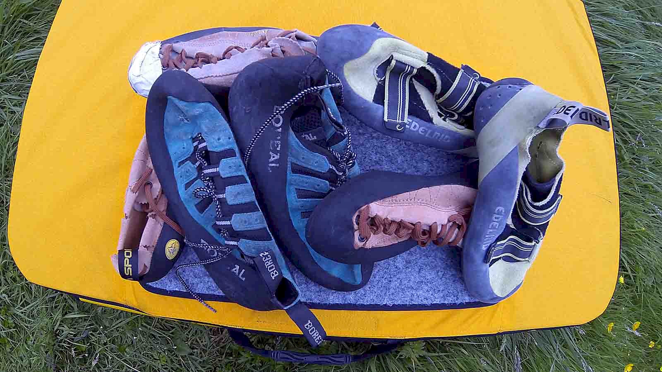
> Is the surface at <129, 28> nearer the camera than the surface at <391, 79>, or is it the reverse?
the surface at <391, 79>
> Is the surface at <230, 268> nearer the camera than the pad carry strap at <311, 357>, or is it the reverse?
the surface at <230, 268>
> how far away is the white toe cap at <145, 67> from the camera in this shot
54.8 cm
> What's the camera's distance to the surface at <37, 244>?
58.8 cm
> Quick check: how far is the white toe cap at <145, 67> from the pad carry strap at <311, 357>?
36.3 cm
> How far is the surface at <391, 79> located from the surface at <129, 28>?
31.9 cm
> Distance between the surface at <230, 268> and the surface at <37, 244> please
24.3 cm
